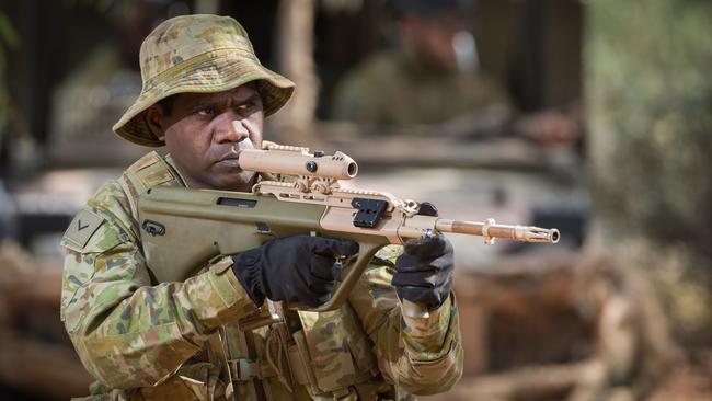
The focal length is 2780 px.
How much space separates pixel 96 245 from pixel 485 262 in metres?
10.6

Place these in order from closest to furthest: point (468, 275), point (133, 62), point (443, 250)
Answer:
point (443, 250) → point (468, 275) → point (133, 62)

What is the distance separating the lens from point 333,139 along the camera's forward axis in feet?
63.5

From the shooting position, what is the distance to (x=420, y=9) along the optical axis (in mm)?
18875

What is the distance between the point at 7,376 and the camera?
18109 millimetres

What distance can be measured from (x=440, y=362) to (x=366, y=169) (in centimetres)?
1273

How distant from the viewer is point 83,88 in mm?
20781

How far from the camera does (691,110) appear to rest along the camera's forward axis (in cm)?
2820

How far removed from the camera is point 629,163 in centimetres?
2914

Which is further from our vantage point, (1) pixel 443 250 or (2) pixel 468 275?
(2) pixel 468 275

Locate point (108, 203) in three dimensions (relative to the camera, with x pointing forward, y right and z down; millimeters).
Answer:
(7363, -654, 7)

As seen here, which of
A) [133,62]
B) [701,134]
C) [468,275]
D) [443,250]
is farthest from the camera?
[701,134]

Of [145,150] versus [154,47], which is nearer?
[154,47]

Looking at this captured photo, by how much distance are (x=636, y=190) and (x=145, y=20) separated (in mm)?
9931

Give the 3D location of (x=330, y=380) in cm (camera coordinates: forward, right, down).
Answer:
(751, -7, 49)

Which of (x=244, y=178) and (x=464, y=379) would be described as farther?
(x=464, y=379)

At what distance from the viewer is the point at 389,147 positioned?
762 inches

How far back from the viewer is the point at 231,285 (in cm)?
669

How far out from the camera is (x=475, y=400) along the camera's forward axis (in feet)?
57.1

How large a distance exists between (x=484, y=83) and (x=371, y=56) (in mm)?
1311

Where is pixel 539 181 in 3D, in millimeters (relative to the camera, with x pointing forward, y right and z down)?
(19969, 1317, -138)

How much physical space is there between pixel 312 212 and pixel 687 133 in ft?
70.9

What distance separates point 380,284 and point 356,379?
271 millimetres
